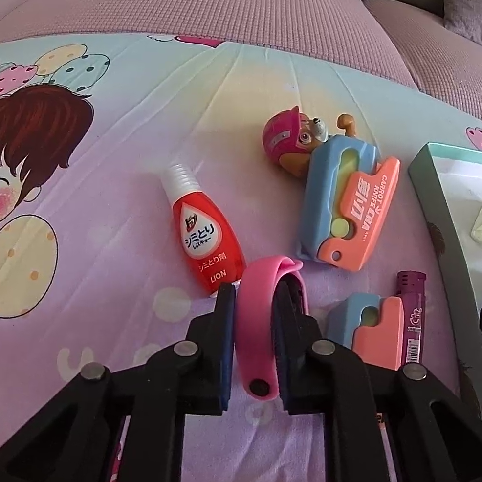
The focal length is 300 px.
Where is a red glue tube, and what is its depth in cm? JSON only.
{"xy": [213, 254], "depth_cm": 14.0}
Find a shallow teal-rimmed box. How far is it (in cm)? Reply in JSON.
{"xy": [471, 353], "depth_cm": 12.5}
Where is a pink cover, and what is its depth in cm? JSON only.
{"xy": [452, 69], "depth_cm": 37.3}
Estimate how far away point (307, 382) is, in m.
0.07
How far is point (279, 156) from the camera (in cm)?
17.9
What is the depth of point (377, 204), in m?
0.15
